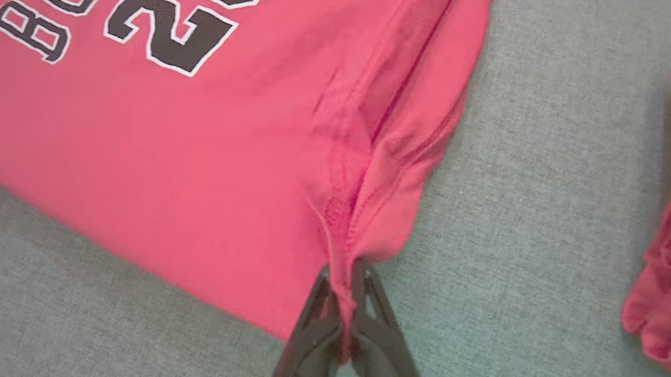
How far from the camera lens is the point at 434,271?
0.156 meters

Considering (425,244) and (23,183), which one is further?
(23,183)

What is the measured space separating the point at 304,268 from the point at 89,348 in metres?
0.112

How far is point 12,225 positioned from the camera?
19.0 cm

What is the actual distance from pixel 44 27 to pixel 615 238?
0.328 metres

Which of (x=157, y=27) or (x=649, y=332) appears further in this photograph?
(x=157, y=27)

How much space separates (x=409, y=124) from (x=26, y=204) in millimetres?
203

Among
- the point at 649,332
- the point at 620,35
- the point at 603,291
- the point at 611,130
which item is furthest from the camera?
the point at 620,35

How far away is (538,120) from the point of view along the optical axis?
18.1 cm

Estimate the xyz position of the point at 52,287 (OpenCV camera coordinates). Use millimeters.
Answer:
(-141, 49, 175)

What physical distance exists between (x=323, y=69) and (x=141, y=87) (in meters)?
0.097

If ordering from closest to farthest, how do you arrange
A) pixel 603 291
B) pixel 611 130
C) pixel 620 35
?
pixel 603 291, pixel 611 130, pixel 620 35

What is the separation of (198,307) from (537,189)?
0.541 ft

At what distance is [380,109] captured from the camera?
0.580 feet

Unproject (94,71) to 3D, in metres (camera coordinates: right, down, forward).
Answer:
(-0.132, -0.064, 0.210)

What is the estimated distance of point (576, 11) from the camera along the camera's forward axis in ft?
0.696

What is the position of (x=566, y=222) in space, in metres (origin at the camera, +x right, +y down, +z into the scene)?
(0.104, 0.015, 0.160)

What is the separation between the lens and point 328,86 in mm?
186

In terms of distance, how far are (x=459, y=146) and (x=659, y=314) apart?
104 mm

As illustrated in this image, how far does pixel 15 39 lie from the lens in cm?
22.6

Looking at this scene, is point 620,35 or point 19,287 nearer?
point 19,287

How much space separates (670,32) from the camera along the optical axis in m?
0.204

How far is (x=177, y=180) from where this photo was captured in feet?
0.576
